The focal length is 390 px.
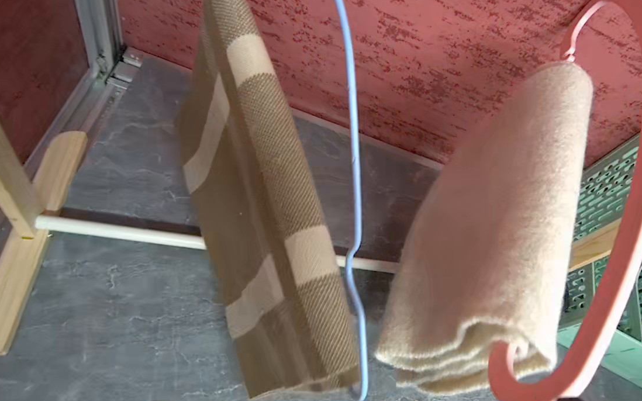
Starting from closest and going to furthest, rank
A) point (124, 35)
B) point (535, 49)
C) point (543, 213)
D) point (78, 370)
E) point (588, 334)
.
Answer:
point (588, 334)
point (543, 213)
point (78, 370)
point (535, 49)
point (124, 35)

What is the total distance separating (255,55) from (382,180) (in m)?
0.343

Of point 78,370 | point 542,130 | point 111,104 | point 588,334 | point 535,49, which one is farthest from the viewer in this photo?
point 111,104

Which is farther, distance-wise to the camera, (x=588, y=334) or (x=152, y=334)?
(x=152, y=334)

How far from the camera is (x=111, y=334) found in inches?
16.05

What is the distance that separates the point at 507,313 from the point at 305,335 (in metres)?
0.129

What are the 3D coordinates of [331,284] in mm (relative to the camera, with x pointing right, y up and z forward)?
(8, -48, 242)

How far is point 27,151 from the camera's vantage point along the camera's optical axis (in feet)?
1.635

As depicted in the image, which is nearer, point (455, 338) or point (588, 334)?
point (588, 334)

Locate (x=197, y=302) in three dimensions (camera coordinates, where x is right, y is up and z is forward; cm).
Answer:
(-13.0, -10.2, 44.2)

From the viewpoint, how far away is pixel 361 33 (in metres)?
0.502

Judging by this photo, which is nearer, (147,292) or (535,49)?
(147,292)

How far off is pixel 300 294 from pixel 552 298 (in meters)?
0.164

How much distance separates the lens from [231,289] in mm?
383

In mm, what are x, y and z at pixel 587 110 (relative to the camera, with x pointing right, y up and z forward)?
(246, 78, 335)

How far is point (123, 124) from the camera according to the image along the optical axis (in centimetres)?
51.1

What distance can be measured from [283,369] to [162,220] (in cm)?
25.6

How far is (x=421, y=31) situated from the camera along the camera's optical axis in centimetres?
48.1

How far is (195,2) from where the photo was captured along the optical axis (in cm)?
51.5

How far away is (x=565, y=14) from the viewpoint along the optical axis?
0.423 meters

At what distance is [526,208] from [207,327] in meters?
0.334

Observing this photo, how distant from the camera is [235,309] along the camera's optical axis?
377mm

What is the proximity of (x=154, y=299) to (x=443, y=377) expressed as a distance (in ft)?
0.980
